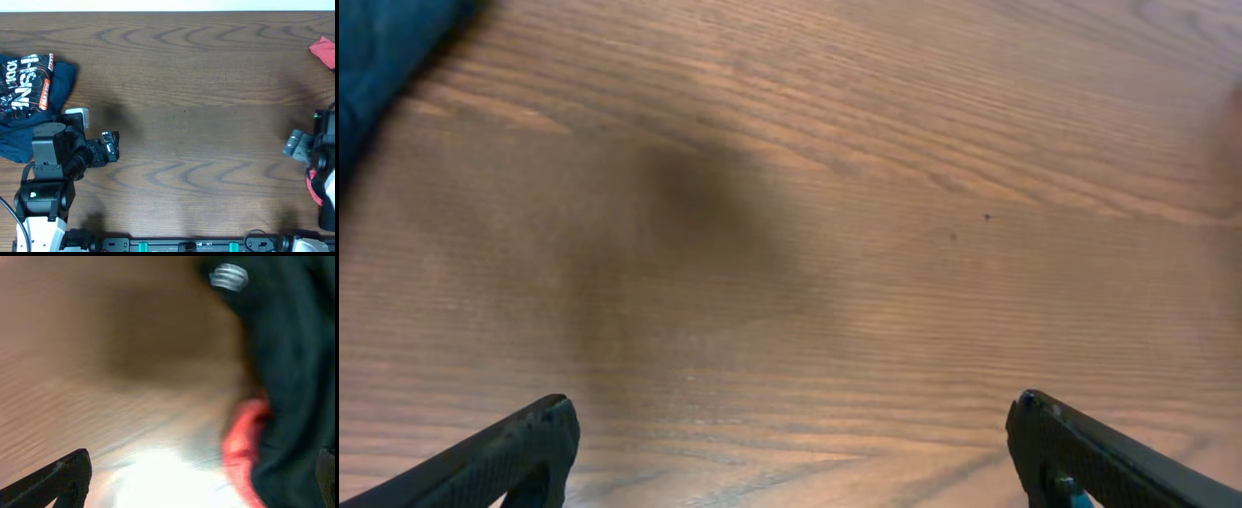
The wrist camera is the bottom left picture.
### Lateral offset direction of the black garment at (331, 362) relative to the TCP: left or right? Use a full sentence.
From the hand's current position, the black garment at (331, 362) is to the right.

### How far forward along the gripper's pointing direction does the black garment at (331, 362) sit relative to the gripper's fingertips? Use a full sentence.
Projected onto the approach axis, the distance from the fingertips to the black garment at (331, 362) comes to 4.2 inches.

### Based on the wrist camera, what up or down move of the end effector aligns it with the black garment at (331, 362)? Use a full sentence.
Relative to where the jaws point in the wrist view, the black garment at (331, 362) is 0.3 inches up.

